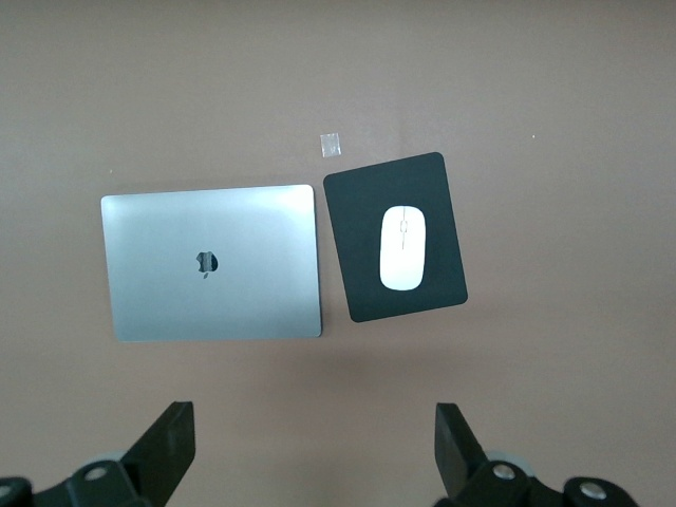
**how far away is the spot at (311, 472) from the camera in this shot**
about 0.605 m

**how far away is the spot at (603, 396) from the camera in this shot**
about 0.559 m

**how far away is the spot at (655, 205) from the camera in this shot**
about 0.526 m

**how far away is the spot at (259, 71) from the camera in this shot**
about 0.545 m

